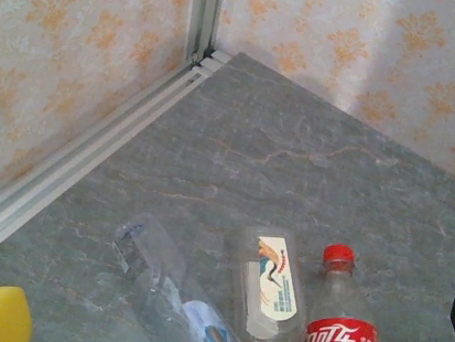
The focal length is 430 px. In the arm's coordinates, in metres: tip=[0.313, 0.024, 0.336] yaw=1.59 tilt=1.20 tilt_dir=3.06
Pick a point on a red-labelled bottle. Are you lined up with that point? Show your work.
Red-labelled bottle: at (343, 340)
Spot straight below the gripper: below the picture
Offset right in the picture ~ 0.149 m
Offset up in the picture ~ 0.078 m
Picture right, in the arm's axes = (cos(yaw), sin(yaw)) = (cos(1.59), sin(1.59)) = (-0.019, 1.000)
Picture up, in the arm's axes = (-sin(yaw), cos(yaw)) = (-1.000, -0.019)
Move = offset right * picture right + offset up * picture up = 0.149 * (-0.019, 1.000) + 0.078 * (-1.000, -0.019) = (-0.081, 0.148) m
Goal = tip + move = (0.313, 0.024) + (-0.081, 0.148) = (0.232, 0.172) m
Distance to move = sqrt((-0.081)**2 + 0.148**2) = 0.169 m
Lined up (within 0.02 m)? 0.169 >= 0.02, so no
